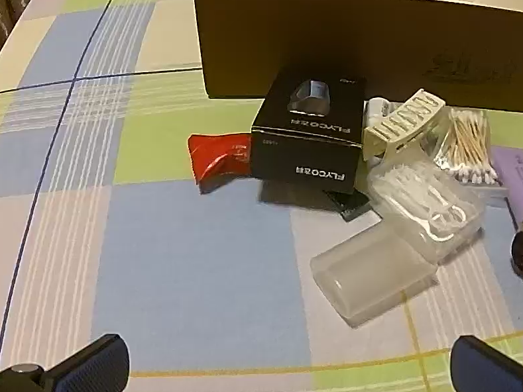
Operator: After mirroring the image top-to-bottom, which would appear higher, the cream hair clip or the purple tube?
Robot: the purple tube
Operator: Sweeping a vertical line from the image's left edge toward its right, would it reach the purple tube before the cream hair clip?
Robot: no
Operator: If the screen darkens row by row starting at the top, which of the purple tube or the cream hair clip goes dark first?
Robot: the cream hair clip
Operator: If the wrist camera were aimed at the purple tube, which way should it pan to aim at the cream hair clip, left or right?
Robot: left
Operator: After spinning the image a full circle, would the open brown box seen at (380, 57) lie left or right of centre?
Robot: right
